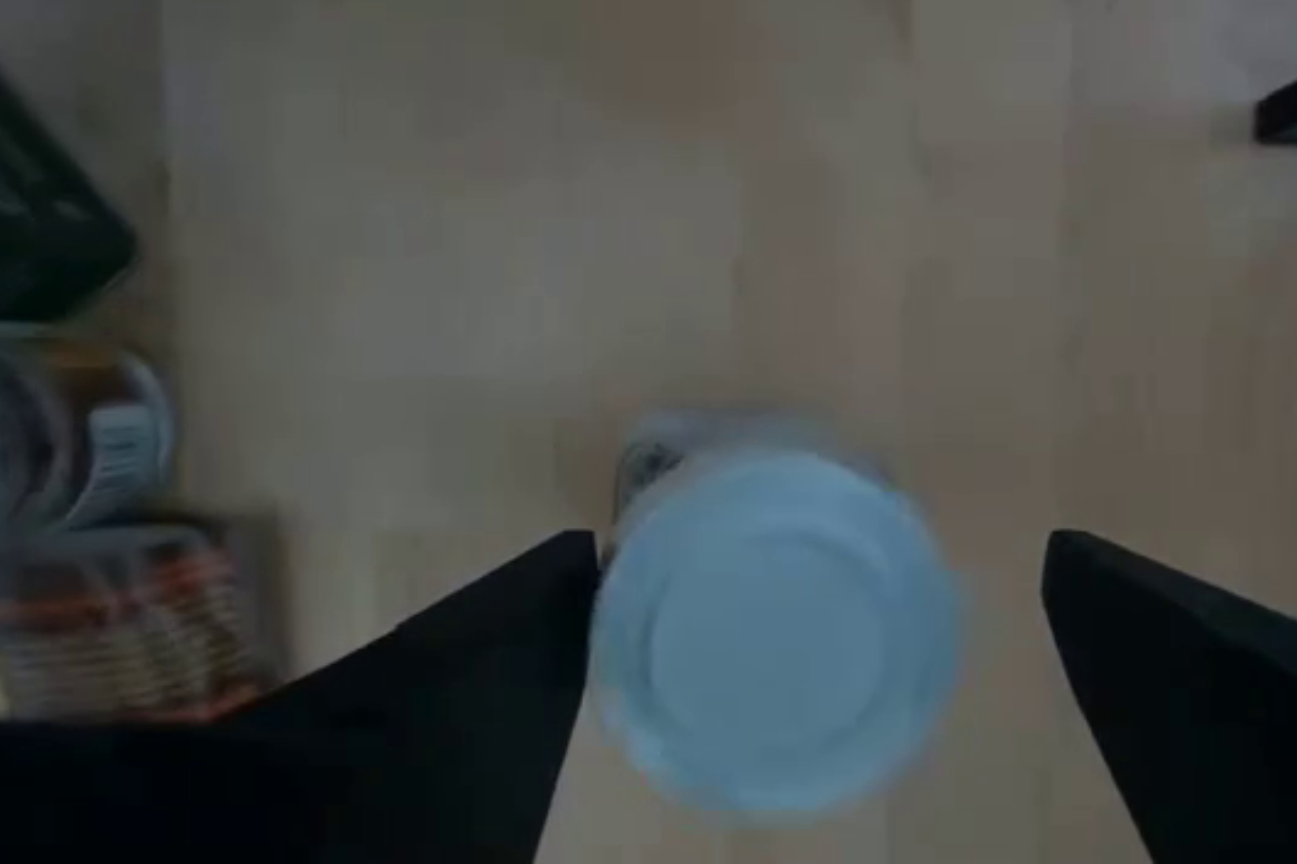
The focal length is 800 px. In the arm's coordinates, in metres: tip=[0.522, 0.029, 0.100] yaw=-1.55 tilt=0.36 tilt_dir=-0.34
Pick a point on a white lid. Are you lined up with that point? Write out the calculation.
White lid: pixel (776, 625)
Going straight down, the gripper lands at: (820, 562)
Offset right in the picture ~ -0.009 m
Offset up in the picture ~ -0.005 m
Picture right, in the arm's axes = (cos(yaw), sin(yaw)) = (cos(-1.55), sin(-1.55)) = (0.021, -1.000)
Picture up, in the arm's axes = (-sin(yaw), cos(yaw)) = (1.000, 0.021)
Move = offset right * picture right + offset up * picture up = -0.009 * (0.021, -1.000) + (-0.005) * (1.000, 0.021) = (-0.005, 0.009) m
Target = tip + move = (0.522, 0.029) + (-0.005, 0.009) = (0.517, 0.038) m
Distance to move = sqrt((-0.005)**2 + 0.009**2) = 0.010 m
Lined up (within 0.02 m)? 0.010 < 0.02, so yes
